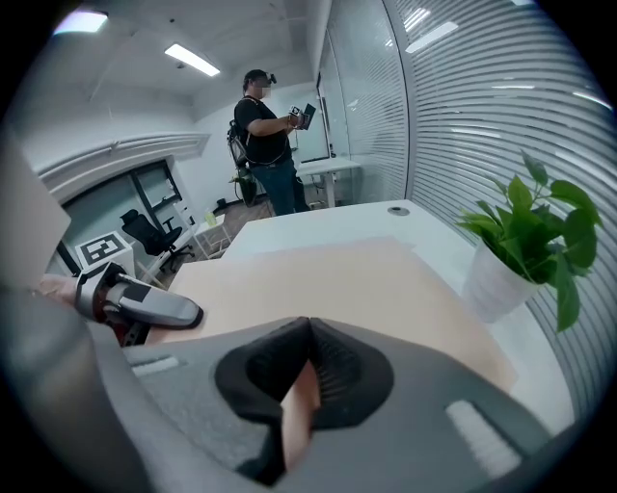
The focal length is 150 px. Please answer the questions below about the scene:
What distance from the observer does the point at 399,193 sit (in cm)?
71.4

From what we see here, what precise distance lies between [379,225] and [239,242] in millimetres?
396

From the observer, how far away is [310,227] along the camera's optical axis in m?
0.40

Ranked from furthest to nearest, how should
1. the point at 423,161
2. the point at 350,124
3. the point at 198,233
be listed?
the point at 198,233 > the point at 350,124 > the point at 423,161

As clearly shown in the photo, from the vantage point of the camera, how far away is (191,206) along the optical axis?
2.98m

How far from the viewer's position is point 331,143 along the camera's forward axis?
3.09 meters

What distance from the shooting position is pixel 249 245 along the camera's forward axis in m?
0.39

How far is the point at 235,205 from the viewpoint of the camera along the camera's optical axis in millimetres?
3921

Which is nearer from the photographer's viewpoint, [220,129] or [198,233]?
[198,233]

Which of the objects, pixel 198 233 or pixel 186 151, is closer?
pixel 198 233

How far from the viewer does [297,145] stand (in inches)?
120.76

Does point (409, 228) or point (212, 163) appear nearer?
point (409, 228)

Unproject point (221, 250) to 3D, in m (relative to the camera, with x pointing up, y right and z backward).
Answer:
(-0.060, -1.228, -1.851)

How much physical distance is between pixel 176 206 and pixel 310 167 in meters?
1.66

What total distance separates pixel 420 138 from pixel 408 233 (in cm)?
49.6

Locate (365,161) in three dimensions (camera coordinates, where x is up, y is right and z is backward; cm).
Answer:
(72.9, 48.2, -109.2)

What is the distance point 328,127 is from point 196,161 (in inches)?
141.11

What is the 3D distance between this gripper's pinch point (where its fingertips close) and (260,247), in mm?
291

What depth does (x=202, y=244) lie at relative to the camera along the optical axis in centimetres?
230.2

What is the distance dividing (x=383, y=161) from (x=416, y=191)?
0.38m

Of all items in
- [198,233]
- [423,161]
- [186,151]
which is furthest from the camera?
[186,151]

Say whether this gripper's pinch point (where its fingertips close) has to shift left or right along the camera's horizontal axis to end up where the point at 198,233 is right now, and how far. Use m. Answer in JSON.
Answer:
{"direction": "left", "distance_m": 1.359}

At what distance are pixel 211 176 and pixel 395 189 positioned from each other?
4600mm

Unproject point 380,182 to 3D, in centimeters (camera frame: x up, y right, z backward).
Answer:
(45.7, 50.5, -92.6)

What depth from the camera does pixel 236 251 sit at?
14.66 inches

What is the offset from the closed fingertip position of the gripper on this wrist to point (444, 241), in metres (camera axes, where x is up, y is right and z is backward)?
(0.065, 0.314, -0.152)
